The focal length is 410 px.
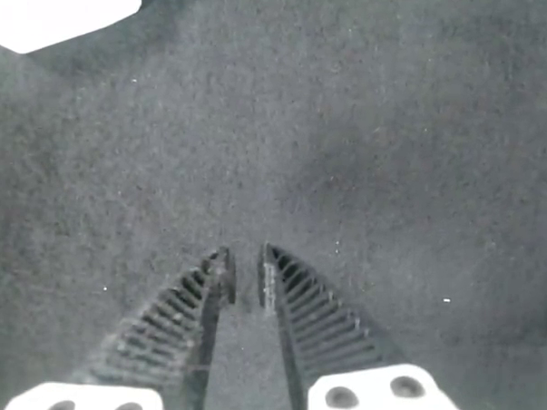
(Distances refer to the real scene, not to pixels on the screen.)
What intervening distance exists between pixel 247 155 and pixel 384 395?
0.103 m

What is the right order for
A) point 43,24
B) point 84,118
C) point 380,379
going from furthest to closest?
1. point 84,118
2. point 43,24
3. point 380,379

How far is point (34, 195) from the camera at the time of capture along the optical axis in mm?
158

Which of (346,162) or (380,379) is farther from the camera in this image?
(346,162)

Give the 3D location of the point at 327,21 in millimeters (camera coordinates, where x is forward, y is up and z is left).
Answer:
(149, 66, -20)

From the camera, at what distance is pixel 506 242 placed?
167mm

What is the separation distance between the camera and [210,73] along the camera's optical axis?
5.97 inches

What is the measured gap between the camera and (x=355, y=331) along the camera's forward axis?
0.093 m

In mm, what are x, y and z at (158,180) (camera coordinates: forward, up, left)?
(158, 9, 44)

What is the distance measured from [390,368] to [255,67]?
0.113 metres

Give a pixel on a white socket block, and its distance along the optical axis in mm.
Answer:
[46,13], 129 mm

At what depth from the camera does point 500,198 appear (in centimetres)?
16.4

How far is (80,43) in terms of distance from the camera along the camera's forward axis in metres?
0.148

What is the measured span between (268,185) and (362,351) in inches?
3.33

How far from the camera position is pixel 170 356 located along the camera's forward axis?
3.38 inches

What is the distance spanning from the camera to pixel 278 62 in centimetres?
15.2
